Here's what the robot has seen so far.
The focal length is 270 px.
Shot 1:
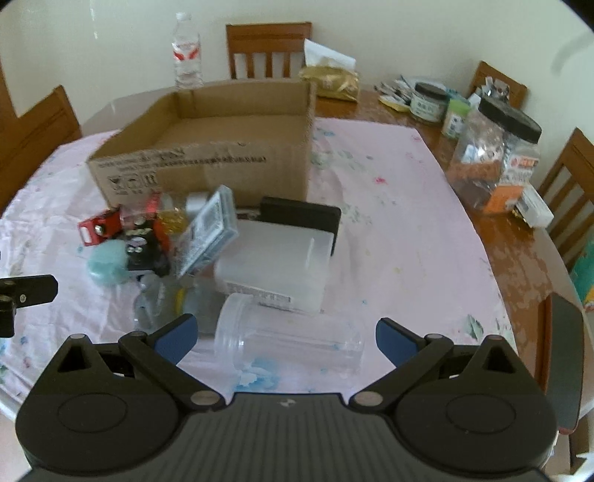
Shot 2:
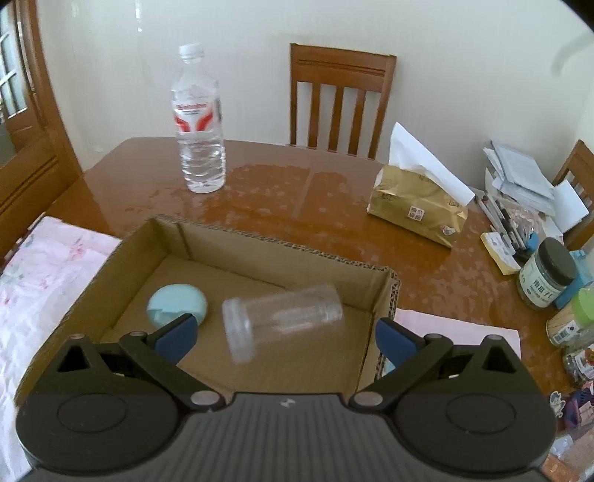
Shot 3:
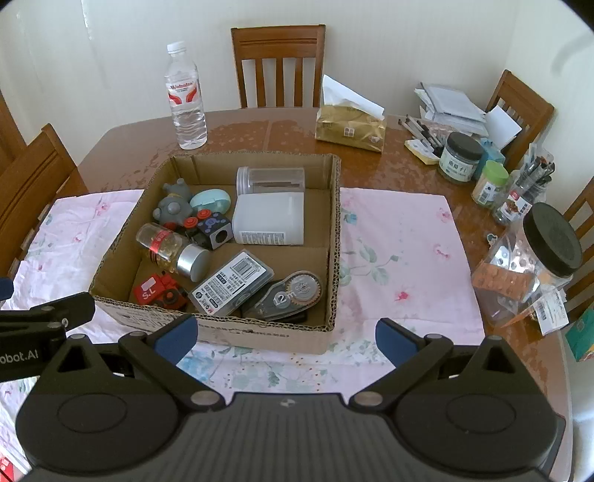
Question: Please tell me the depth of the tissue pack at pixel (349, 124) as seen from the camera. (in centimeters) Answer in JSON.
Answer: {"result_cm": 45.0}

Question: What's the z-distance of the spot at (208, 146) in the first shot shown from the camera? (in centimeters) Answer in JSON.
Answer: {"result_cm": 22.6}

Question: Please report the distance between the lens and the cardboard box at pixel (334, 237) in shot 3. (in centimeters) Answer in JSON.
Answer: {"result_cm": 26.5}

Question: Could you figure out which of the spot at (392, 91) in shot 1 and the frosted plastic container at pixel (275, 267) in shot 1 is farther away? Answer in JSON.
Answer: {"result": "spot at (392, 91) in shot 1"}

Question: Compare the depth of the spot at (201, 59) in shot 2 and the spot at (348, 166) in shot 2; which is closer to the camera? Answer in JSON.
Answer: {"result": "spot at (201, 59) in shot 2"}

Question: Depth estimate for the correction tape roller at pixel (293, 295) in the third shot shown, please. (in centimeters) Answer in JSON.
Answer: {"result_cm": 27.5}

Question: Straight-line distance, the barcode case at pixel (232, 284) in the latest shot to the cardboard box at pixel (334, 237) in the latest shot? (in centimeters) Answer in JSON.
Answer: {"result_cm": 11.6}

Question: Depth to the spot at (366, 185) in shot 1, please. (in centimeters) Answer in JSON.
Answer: {"result_cm": 32.1}

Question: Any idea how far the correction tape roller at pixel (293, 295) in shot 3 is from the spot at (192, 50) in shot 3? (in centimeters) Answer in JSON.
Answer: {"result_cm": 123.4}

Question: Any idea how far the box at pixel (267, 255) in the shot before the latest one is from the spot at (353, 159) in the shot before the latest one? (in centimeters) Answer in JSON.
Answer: {"result_cm": 30.8}

